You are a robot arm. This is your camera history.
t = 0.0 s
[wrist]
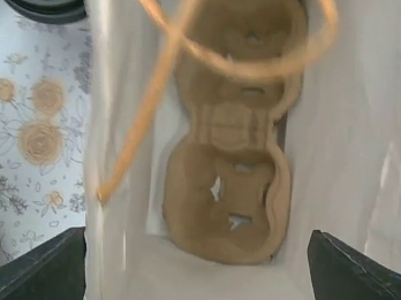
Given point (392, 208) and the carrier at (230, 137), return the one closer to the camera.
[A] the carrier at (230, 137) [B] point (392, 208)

B

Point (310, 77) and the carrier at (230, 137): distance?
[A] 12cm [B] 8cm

B

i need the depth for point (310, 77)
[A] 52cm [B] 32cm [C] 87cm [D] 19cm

B

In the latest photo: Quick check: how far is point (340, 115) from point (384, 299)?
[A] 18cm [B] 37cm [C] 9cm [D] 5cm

A

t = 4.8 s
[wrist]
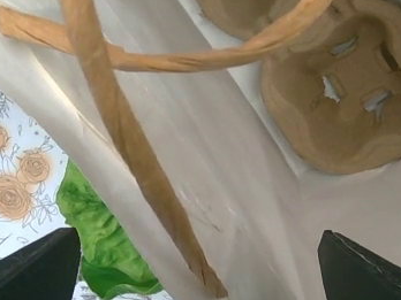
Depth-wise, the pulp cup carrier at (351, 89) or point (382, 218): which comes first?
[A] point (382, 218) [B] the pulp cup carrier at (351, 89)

A

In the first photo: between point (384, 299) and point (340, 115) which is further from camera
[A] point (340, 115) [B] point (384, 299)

A

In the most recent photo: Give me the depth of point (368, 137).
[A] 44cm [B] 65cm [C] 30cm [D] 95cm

C

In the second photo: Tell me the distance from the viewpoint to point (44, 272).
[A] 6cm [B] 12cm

B

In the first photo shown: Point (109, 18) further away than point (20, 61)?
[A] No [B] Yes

A

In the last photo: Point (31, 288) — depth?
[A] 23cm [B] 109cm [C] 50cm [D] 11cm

D

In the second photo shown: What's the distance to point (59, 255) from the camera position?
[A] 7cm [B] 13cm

B

